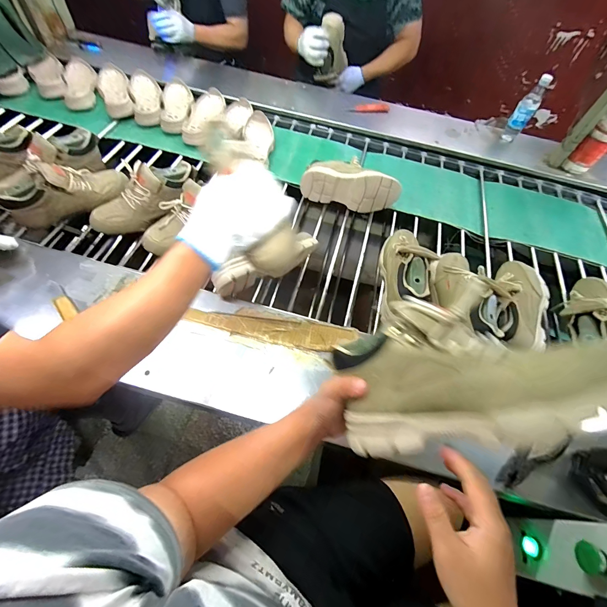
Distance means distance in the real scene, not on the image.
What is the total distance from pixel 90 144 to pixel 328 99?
0.986 metres

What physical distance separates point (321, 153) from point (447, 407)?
3.453ft

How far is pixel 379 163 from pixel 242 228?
2.944ft

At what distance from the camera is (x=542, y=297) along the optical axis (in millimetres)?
771

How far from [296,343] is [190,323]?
0.227 meters

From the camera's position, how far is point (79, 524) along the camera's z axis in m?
0.209

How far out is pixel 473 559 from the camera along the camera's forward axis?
0.259 m

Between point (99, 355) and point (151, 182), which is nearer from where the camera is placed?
point (99, 355)

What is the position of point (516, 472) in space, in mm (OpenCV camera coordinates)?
(385, 306, 561)

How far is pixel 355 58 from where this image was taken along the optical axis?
156.9 centimetres

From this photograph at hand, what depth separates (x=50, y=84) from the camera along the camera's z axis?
1.166 metres

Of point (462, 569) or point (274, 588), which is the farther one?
point (274, 588)

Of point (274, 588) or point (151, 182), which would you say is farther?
point (151, 182)

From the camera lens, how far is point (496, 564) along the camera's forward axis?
0.259m

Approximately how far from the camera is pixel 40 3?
1.239m

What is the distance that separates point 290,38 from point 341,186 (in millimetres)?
1044

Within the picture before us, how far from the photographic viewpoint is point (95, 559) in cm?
18.3

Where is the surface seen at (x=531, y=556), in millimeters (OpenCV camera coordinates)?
(415, 459, 563)

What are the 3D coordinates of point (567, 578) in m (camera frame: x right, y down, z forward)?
(0.424, 0.442, 0.499)

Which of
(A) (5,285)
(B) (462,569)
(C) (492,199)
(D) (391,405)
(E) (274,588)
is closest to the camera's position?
(B) (462,569)

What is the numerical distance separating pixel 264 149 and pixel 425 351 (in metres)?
0.978

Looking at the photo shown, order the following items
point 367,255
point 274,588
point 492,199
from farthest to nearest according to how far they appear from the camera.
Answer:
point 367,255 > point 492,199 > point 274,588

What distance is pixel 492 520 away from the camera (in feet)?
0.911
